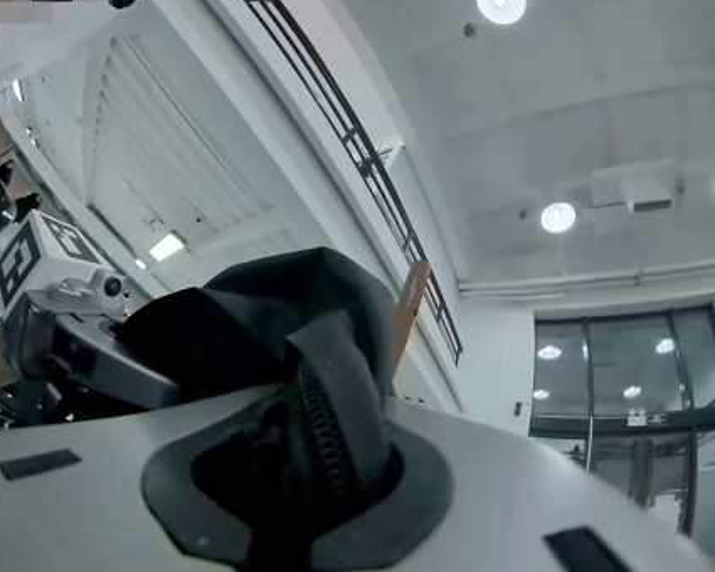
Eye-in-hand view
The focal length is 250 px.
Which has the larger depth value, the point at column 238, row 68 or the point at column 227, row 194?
the point at column 227, row 194

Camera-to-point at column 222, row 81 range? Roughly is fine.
89 cm

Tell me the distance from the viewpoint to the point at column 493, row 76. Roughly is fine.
297 cm

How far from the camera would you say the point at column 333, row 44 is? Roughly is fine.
241 cm

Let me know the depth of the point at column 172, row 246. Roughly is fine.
208 cm

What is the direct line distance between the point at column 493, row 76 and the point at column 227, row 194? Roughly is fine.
412 cm

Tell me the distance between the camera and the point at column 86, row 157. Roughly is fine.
180 cm

